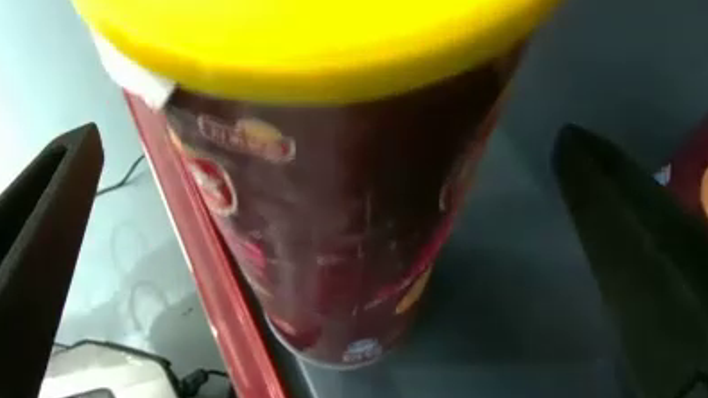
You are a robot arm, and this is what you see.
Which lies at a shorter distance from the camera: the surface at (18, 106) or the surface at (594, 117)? The surface at (594, 117)
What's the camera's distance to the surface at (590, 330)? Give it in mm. ~247 mm
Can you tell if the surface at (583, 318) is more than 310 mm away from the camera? Nope
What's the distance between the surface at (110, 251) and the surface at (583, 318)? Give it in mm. ~1141 mm
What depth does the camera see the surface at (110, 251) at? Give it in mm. ~1209 mm
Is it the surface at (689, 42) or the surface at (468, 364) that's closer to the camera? The surface at (468, 364)
